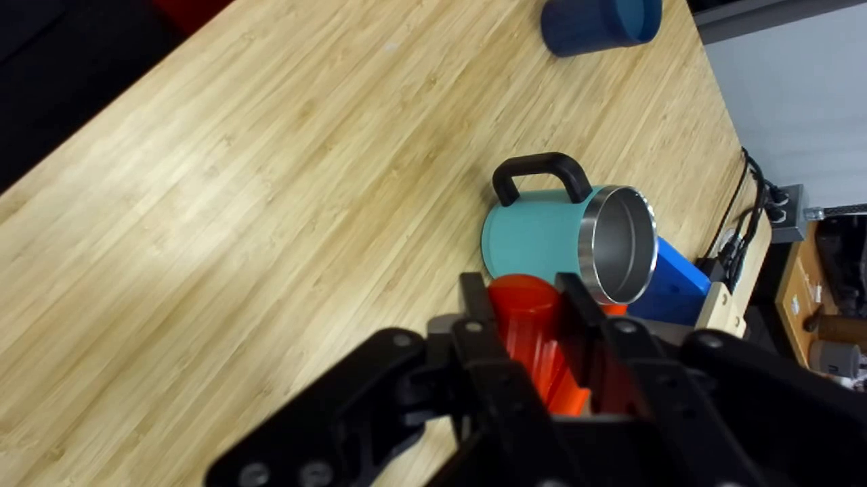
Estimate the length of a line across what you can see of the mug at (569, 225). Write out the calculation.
True size: about 13.7 cm
Endpoints: (494, 207), (656, 246)
Size in the image = sqrt((656 - 494)^2 + (246 - 207)^2) = 167 px
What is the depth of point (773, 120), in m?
1.118
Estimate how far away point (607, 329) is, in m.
0.128
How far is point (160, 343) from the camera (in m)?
0.291
